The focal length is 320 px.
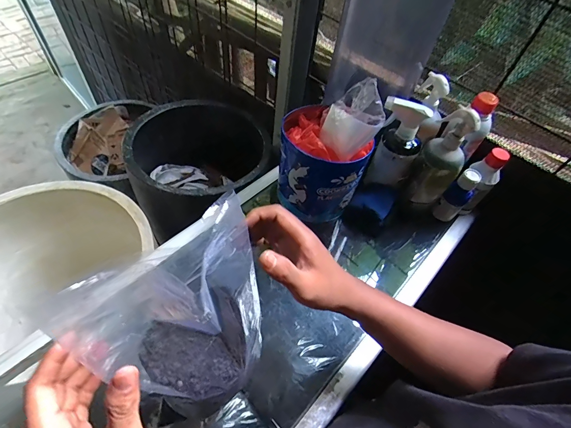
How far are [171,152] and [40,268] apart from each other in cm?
56.7

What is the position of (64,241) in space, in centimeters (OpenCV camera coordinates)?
(-70.6, 8.9, 102.6)

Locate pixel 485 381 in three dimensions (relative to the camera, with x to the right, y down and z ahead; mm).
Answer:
(222, 187, 358)

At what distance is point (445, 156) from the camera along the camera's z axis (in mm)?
523

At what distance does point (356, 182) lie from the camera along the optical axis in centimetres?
55.5

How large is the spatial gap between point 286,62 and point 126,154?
504 millimetres

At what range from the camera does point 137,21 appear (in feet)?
4.225

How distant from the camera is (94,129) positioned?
132.1cm

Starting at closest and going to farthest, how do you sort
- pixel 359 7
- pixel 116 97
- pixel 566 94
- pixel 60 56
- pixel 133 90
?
pixel 566 94 → pixel 359 7 → pixel 133 90 → pixel 116 97 → pixel 60 56

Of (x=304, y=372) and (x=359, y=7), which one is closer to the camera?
(x=304, y=372)

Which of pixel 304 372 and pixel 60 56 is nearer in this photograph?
pixel 304 372

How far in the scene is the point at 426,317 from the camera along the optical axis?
381 mm

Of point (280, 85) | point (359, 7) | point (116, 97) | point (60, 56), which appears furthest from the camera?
point (60, 56)

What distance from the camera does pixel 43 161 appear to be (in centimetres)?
195.2

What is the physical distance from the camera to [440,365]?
356mm

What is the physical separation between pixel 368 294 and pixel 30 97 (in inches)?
111.25

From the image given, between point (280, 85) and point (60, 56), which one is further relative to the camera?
point (60, 56)

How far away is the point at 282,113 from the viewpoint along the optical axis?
0.843 meters

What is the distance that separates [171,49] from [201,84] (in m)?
0.172

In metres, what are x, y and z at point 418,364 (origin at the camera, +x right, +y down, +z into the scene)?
(0.152, 0.173, 0.369)

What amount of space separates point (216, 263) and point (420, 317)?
0.249 meters

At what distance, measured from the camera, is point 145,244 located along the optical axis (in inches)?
31.35

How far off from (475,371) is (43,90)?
115.36 inches
